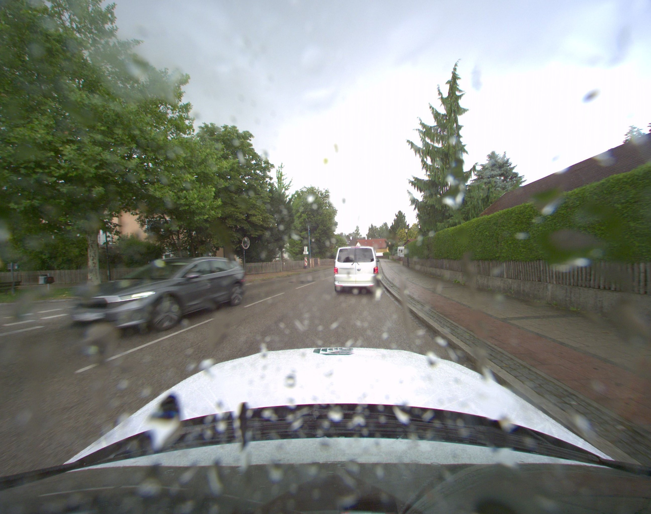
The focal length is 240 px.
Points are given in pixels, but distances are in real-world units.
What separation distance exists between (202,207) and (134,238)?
12.8m

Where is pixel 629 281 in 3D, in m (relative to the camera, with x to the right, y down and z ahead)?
(5.37, 0.47, 4.37)

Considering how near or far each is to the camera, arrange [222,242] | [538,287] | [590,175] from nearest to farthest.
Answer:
[538,287] < [590,175] < [222,242]

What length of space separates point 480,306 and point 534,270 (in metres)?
1.92

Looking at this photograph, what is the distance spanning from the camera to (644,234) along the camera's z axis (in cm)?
405

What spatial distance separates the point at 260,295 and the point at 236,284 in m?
2.27

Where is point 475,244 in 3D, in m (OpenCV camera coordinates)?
(5.51, -0.40, 9.22)

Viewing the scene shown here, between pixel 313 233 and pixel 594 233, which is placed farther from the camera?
pixel 313 233

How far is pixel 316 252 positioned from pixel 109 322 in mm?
35717

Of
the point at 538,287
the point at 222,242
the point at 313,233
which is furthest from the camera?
the point at 313,233

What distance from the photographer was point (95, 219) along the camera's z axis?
11.4 m

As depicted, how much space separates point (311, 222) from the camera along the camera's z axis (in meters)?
40.2

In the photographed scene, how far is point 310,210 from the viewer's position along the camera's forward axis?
135 ft

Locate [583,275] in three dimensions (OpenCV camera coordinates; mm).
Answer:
(5415, 422, 5215)

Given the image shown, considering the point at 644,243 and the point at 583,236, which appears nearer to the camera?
the point at 644,243

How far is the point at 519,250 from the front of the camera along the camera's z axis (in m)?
6.93

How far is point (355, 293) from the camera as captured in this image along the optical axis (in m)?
9.68

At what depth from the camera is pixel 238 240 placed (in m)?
19.6

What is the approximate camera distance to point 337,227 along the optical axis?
54.3 metres

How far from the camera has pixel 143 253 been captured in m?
18.1

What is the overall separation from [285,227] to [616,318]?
20.3 metres

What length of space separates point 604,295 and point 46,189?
18.3m

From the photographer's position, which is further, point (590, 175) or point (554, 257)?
point (590, 175)
